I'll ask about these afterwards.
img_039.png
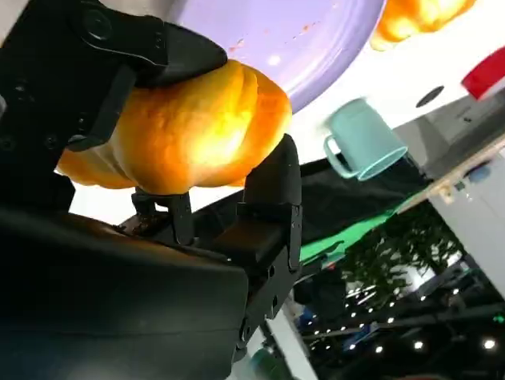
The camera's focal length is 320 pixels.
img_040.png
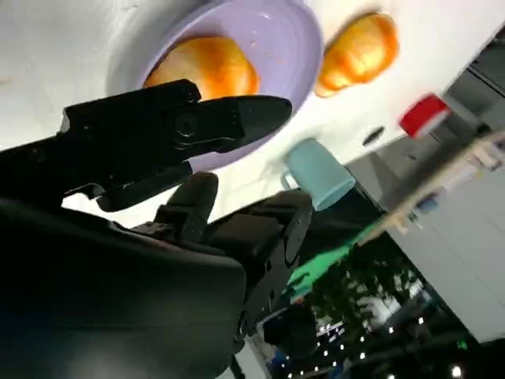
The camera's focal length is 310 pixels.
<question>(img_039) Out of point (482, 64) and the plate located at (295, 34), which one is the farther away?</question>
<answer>point (482, 64)</answer>
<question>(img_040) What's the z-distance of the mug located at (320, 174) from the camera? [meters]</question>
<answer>0.47 metres</answer>
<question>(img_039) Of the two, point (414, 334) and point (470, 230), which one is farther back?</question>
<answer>point (414, 334)</answer>
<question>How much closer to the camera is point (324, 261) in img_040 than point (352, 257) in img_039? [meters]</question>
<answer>3.10 metres</answer>
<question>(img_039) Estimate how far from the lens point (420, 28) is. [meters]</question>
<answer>0.28 metres</answer>
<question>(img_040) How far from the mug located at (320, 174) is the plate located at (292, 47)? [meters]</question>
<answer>0.22 metres</answer>
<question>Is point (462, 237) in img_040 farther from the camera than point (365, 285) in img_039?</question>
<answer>no</answer>
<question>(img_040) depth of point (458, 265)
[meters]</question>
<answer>2.09 metres</answer>
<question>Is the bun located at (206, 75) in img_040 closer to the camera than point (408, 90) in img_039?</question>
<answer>yes</answer>
